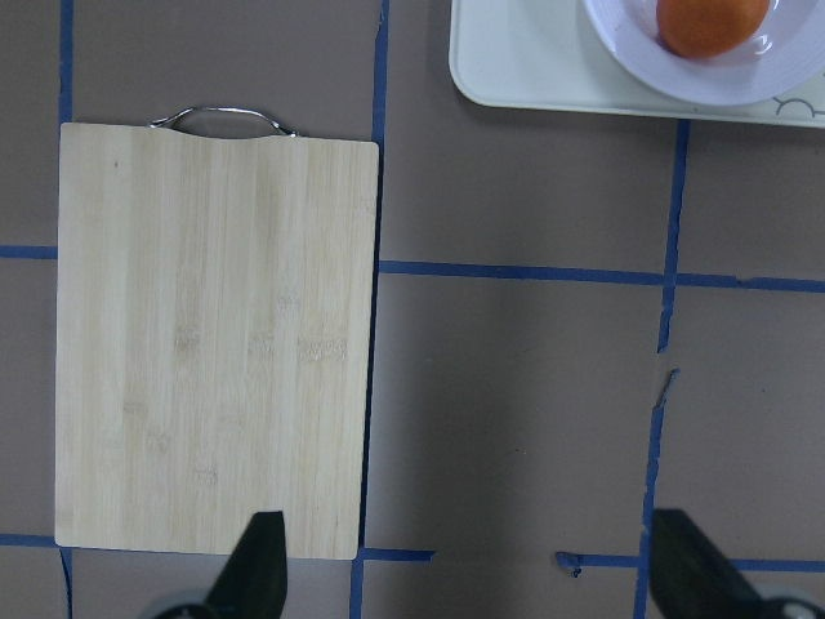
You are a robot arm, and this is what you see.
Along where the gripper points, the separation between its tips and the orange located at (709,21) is 11 in.
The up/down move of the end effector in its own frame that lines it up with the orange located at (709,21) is 9 in up.
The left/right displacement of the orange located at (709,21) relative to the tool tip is 7 in right.
